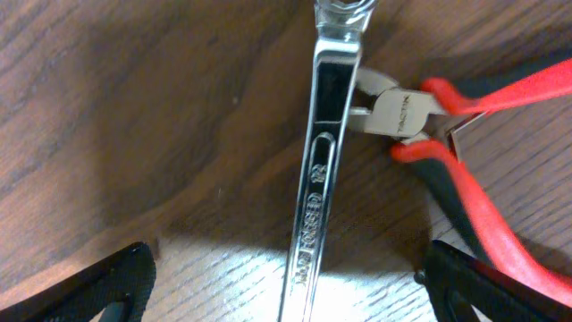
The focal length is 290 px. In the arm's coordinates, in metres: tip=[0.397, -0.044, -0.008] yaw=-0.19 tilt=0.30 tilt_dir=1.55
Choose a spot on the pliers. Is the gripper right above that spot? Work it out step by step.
Pliers: at (539, 80)
Where the gripper would land: (283, 261)
Offset right in the picture ≈ 0.073 m
Offset up in the picture ≈ 0.059 m
Picture right, in the arm's axes = (cos(yaw), sin(yaw)) = (cos(-0.19), sin(-0.19)) = (0.982, -0.189)
Picture up, in the arm's axes = (-sin(yaw), cos(yaw)) = (0.189, 0.982)
Move = offset right * picture right + offset up * picture up = 0.073 * (0.982, -0.189) + 0.059 * (0.189, 0.982) = (0.083, 0.044) m
Goal = tip + move = (0.397, -0.044) + (0.083, 0.044) = (0.480, 0.000) m
Length of the move = sqrt(0.083^2 + 0.044^2) = 0.094 m
Lined up (within 0.02 m)? 0.094 >= 0.02, so no
